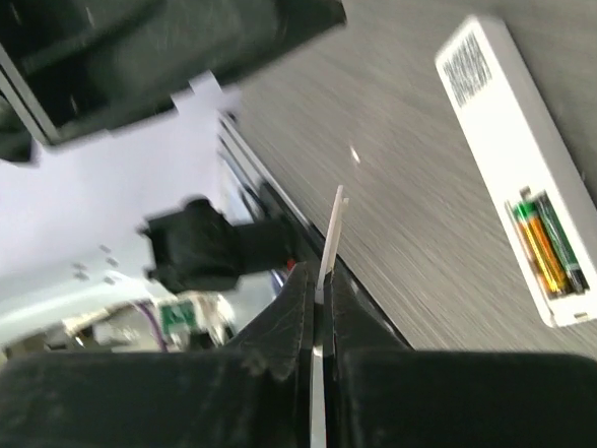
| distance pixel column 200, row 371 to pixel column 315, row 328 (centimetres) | 6 |
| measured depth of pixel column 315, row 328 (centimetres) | 9 |
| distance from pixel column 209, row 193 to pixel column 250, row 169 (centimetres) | 20 |
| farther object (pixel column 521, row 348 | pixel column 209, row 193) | pixel column 209, row 193 |
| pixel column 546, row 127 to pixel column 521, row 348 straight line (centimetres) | 12 |
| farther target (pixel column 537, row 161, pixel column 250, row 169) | pixel column 250, row 169 |
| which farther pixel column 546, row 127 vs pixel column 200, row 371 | pixel column 546, row 127 |
